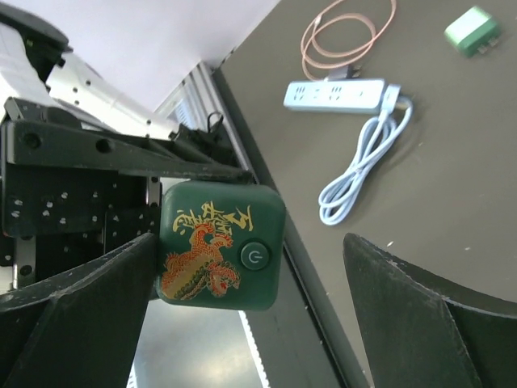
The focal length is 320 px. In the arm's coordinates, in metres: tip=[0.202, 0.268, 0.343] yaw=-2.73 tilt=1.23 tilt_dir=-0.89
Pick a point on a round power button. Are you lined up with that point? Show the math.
Round power button: at (254, 254)
Spot straight below the gripper: (250, 239)
Gap right in the image ≈ 0.006 m
Gap up in the image ≈ -0.007 m
Image right, in the arm's axes = (cos(yaw), sin(yaw)) = (cos(-2.73), sin(-2.73)) = (-0.916, -0.400)
Image up, in the arm's axes = (-sin(yaw), cos(yaw)) = (0.400, -0.916)
Move = gap right * image right + gap up * image up = 0.006 * (-0.916, -0.400) + (-0.007) * (0.400, -0.916) = (-0.008, 0.004) m
Goal = tip + move = (0.202, 0.268) + (-0.008, 0.004) = (0.194, 0.272) m
Distance to move = sqrt((-0.008)^2 + 0.004^2) = 0.009 m
Lined up (within 0.02 m)? 0.009 < 0.02, so yes
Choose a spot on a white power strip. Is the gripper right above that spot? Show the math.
White power strip: at (349, 96)
Spot straight below the gripper: (250, 239)
Gap right in the image ≈ -0.050 m (measured parallel to the ground, though from here the point appears right of the landing spot)
Gap up in the image ≈ 0.258 m
Image right, in the arm's axes = (cos(yaw), sin(yaw)) = (cos(-2.73), sin(-2.73)) = (-0.916, -0.400)
Image up, in the arm's axes = (-sin(yaw), cos(yaw)) = (0.400, -0.916)
Move = gap right * image right + gap up * image up = -0.050 * (-0.916, -0.400) + 0.258 * (0.400, -0.916) = (0.149, -0.216) m
Goal = tip + move = (0.202, 0.268) + (0.149, -0.216) = (0.351, 0.052) m
Distance to move = sqrt(0.149^2 + (-0.216)^2) = 0.262 m
Lined up (within 0.02 m)? 0.262 >= 0.02, so no
